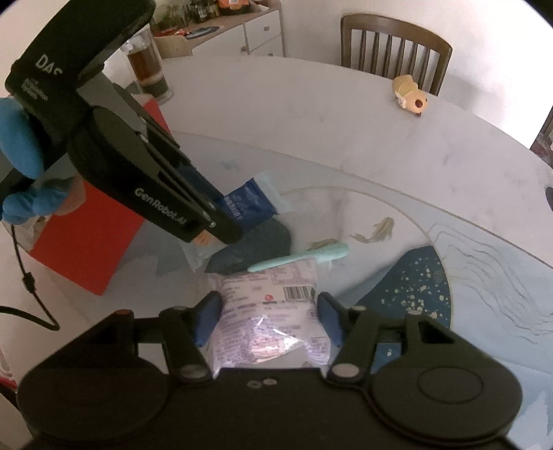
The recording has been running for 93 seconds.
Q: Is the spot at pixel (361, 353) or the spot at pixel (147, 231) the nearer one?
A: the spot at pixel (361, 353)
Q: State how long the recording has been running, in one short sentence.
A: The recording has been running for 93 seconds.
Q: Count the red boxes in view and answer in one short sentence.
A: There is one red box in view.
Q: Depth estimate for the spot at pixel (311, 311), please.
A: 120 millimetres
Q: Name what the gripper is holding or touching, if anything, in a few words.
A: a pale pinkish plastic packet
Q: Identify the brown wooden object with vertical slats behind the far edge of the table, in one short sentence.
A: It is a wooden chair.
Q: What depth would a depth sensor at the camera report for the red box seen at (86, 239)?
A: 206 millimetres
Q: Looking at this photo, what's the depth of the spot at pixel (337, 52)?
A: 875 millimetres
